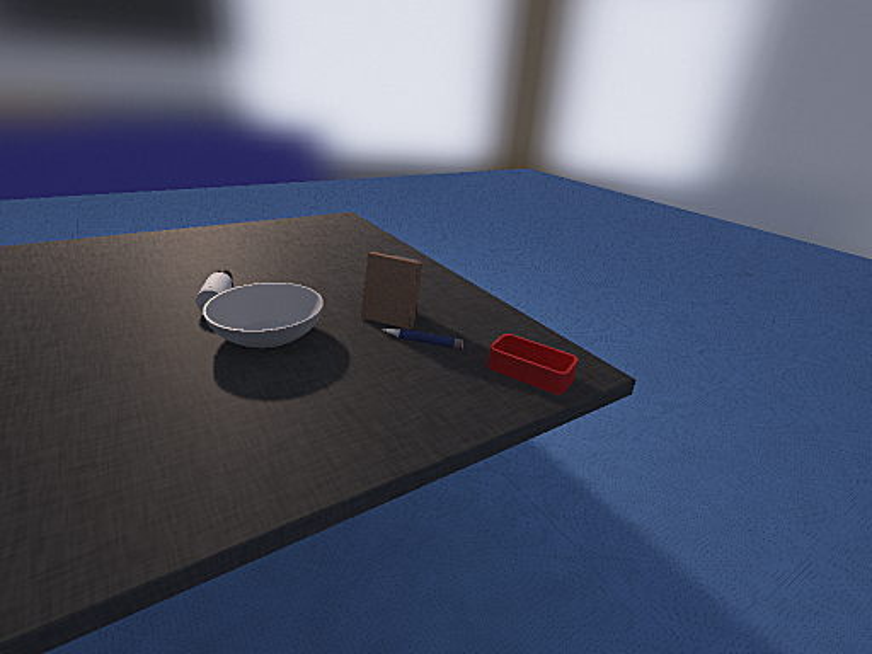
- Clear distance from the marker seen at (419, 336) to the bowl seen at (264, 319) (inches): 4in
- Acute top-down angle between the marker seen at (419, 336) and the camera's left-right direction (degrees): 15 deg
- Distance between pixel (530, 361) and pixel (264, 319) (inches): 18in
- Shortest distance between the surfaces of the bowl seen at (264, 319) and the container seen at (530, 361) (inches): 10in
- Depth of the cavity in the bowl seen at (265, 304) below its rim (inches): 2in
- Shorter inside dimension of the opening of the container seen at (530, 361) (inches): 2in
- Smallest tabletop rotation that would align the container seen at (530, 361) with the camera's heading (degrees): 59 deg
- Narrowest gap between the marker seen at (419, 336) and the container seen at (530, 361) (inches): 2in
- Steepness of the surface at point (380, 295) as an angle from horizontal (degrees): 76 deg
